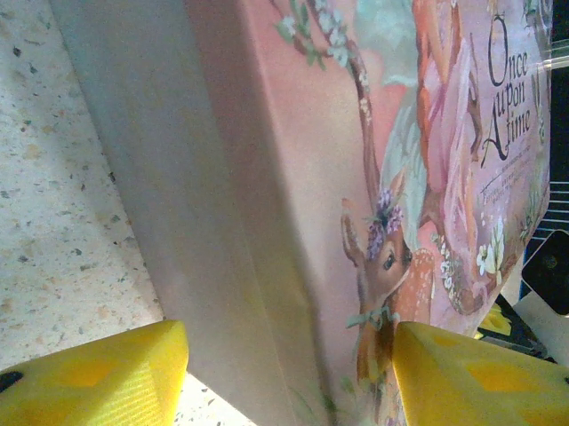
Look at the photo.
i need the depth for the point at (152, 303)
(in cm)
13.1 cm.
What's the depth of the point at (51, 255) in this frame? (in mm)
107 mm.
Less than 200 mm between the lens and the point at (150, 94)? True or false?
True.
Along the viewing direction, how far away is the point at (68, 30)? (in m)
0.100 m.
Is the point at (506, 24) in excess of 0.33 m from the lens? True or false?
False.
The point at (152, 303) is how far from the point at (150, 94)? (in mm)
83 mm.
